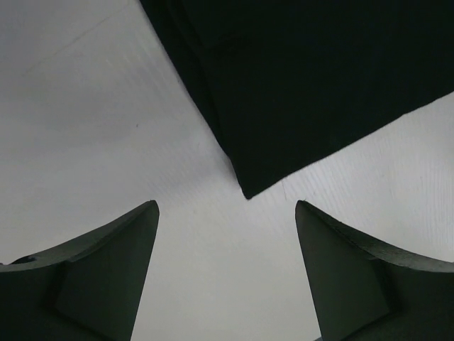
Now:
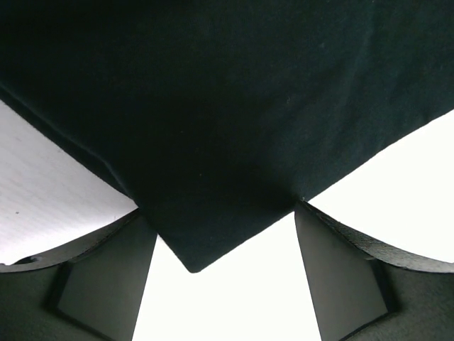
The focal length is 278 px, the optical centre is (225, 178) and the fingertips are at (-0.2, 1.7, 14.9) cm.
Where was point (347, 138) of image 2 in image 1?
[373, 101]
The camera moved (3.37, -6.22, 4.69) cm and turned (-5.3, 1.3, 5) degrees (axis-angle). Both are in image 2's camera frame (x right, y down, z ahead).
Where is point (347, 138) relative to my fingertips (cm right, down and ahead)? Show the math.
In image 1: (373, 101)
Lens distortion: small
With the camera's turn undone = (373, 101) rotated by (5.3, -1.3, -5) degrees = (361, 61)
Disparity in y = 61 - 138 = -77 px
Pixels from centre = 61 - 178 = -117 px
Depth = (focal length × move down - pixels from centre × move ahead) / disparity = (278 × (-6.22) - (-117) × 4.69) / (-77) = (-1729.16 - (-548.73)) / (-77) = -1180.43 / (-77) = 15.3 cm
Right of the camera = (x - centre x) × depth / focal length = (347 - 225) × 15.3 / 278 = 6.7 cm
Down from the camera = (y - centre y) × depth / focal length = (138 - 178) × 15.3 / 278 = -2.2 cm
Offset = (right, down, depth) - fingertips = (6.7, -2.2, 15.3) - (-0.2, 1.7, 14.9) = (6.9, -3.9, 0.4) cm
Would closing now pinch that exact spot? no
